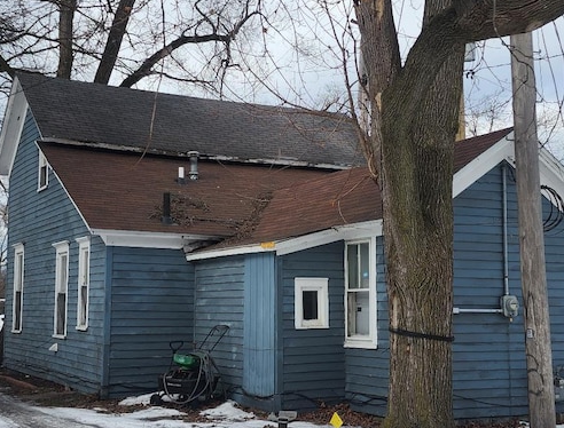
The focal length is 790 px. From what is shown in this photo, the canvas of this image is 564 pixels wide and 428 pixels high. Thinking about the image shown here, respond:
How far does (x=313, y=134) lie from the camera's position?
21776mm

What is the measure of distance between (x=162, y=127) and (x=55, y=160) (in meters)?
3.57

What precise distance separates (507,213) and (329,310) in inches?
129

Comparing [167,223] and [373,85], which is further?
[167,223]

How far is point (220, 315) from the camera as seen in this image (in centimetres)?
1433

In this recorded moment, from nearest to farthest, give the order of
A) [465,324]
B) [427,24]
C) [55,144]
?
1. [427,24]
2. [465,324]
3. [55,144]

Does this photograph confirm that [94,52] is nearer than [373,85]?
No

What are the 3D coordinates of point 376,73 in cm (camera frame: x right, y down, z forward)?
(123, -183, 1027)

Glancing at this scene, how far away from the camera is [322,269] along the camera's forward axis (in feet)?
42.9

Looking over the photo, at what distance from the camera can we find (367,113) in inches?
529

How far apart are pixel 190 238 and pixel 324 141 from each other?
22.4 ft

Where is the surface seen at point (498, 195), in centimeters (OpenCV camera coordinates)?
(340, -30, 1238)

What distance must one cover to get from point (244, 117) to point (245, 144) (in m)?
2.01

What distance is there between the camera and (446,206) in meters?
9.80

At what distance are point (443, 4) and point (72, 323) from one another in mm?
10179

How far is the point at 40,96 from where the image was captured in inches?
759

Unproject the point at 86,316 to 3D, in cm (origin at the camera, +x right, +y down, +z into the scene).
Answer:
(-383, 201, 1567)

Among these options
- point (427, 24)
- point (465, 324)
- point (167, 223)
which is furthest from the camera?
point (167, 223)

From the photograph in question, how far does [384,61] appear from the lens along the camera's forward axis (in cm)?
1019

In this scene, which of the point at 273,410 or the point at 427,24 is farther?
the point at 273,410

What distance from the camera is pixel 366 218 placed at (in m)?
12.3

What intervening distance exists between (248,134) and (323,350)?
9419 millimetres

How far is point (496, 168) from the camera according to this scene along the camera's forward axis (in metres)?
12.4
